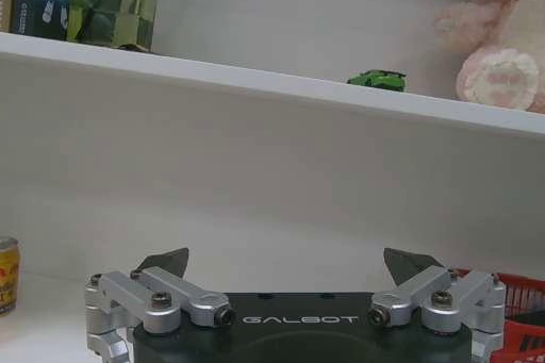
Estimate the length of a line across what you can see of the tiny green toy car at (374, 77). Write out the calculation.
True span ≈ 4.8 cm
Opposite edges: (357, 75), (404, 83)
Apparent span = √((404 - 357)² + (83 - 75)²) = 48 px
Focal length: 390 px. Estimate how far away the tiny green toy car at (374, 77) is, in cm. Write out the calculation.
Distance = focal length × true span / apparent span = 390 × 4.8 / 48 = 39.0 cm
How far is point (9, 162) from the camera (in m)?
0.564
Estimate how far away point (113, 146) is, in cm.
55.9
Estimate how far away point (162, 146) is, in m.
0.557
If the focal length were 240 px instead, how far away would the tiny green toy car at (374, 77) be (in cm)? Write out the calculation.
Distance = focal length × true span / apparent span = 240 × 4.8 / 48 = 24.0 cm
